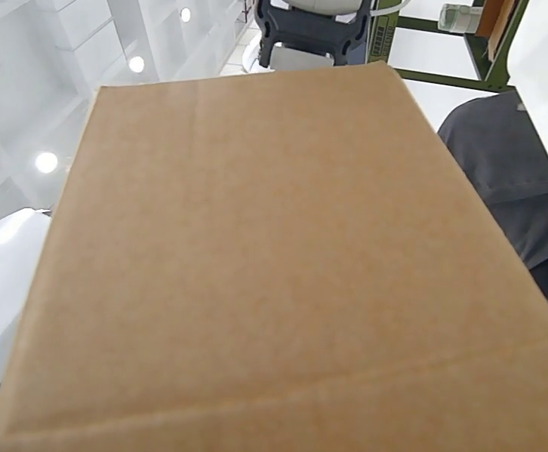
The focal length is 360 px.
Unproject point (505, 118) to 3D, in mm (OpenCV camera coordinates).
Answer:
(352, -159, 495)

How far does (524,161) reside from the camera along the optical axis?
0.48 m

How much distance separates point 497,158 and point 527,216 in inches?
3.91

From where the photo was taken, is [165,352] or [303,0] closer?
[165,352]

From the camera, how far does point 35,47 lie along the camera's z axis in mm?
3958

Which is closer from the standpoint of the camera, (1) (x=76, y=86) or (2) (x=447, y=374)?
(2) (x=447, y=374)

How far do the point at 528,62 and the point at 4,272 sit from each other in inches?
23.35

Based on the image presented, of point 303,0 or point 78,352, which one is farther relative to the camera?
point 303,0

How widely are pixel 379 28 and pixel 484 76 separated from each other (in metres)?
0.31

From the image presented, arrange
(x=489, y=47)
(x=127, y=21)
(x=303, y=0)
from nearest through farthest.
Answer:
(x=303, y=0), (x=489, y=47), (x=127, y=21)

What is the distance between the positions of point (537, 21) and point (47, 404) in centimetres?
52.9

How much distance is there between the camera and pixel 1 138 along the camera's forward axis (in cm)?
400.6

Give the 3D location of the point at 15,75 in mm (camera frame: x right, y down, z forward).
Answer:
(-2912, -1655, 3897)

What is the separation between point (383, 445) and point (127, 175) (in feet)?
0.23

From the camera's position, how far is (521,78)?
40.1 cm

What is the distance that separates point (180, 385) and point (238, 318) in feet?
0.04

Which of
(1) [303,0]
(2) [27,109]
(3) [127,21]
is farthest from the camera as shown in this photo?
(3) [127,21]

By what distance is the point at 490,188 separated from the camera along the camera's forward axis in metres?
0.53

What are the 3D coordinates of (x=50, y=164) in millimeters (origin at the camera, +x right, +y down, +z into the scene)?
(-2774, -750, 4541)

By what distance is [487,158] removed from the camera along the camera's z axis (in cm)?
51.6

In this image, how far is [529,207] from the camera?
1.655 feet

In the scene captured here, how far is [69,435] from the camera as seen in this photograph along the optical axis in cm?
5.4

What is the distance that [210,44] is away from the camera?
5.96m
